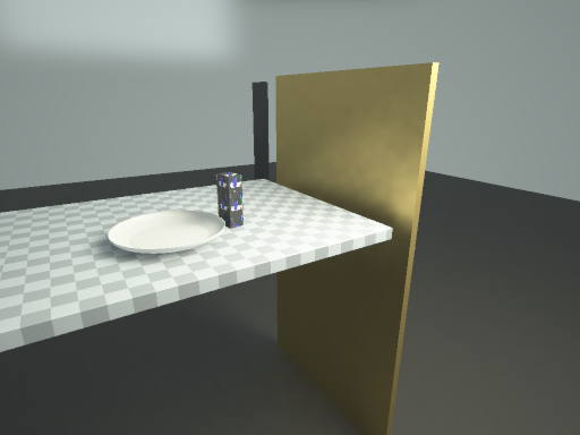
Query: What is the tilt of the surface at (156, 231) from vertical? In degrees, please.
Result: Approximately 89°
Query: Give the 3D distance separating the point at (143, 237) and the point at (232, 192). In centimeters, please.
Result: Approximately 21.1 centimetres
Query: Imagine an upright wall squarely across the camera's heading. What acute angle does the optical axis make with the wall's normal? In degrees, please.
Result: Approximately 19°
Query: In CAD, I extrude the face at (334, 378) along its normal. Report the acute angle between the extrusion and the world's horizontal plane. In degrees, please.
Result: Approximately 0°
